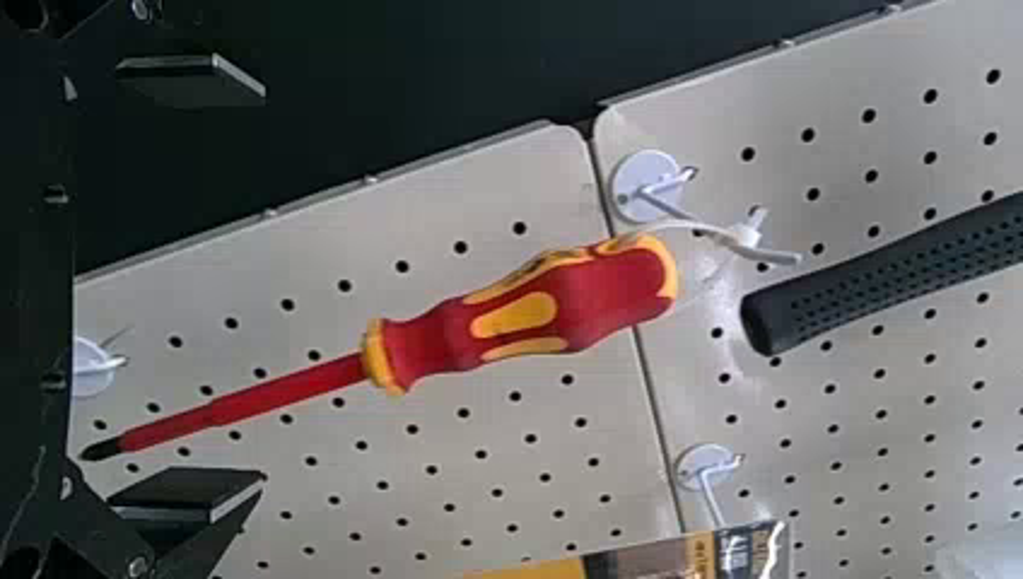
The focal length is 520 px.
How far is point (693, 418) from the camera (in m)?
0.296
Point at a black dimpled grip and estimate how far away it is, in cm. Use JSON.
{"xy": [963, 247], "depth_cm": 17.6}
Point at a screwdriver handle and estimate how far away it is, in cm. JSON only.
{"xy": [585, 293], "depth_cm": 15.6}
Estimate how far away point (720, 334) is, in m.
0.278
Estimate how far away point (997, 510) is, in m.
0.343
